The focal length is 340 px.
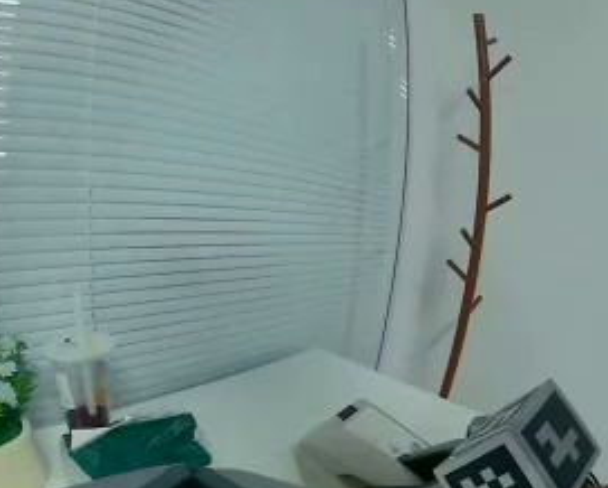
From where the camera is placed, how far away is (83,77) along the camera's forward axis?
0.380 m

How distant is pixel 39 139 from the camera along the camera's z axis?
34.4cm

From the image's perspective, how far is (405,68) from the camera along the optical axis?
1076mm

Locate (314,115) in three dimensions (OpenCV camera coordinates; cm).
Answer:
(3.0, -28.4, 75.6)

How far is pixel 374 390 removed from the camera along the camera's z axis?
2.060ft

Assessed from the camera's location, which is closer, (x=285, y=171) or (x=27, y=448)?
(x=27, y=448)

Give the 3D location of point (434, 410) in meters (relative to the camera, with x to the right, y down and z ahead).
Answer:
(0.247, 0.285, 0.571)

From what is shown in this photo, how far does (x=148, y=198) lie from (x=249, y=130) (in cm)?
24.0

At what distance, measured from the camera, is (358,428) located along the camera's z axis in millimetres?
390

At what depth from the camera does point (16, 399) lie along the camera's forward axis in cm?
23.6

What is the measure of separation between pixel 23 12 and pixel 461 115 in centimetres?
128.5

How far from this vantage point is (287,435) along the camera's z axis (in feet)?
1.477

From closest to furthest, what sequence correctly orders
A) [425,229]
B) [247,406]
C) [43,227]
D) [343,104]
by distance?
[43,227] → [247,406] → [343,104] → [425,229]

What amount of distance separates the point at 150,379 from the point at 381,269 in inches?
30.58

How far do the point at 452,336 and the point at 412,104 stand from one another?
32.32 inches

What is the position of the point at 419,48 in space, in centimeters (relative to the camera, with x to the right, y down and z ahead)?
(40.4, -64.3, 110.0)

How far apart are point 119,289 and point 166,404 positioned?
205 millimetres

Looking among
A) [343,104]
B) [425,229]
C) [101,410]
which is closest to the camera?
[101,410]

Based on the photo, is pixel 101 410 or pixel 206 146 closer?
pixel 101 410

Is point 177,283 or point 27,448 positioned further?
point 177,283

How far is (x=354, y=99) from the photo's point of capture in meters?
0.870

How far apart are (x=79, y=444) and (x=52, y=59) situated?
48.1cm

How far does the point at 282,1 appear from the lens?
65.7cm
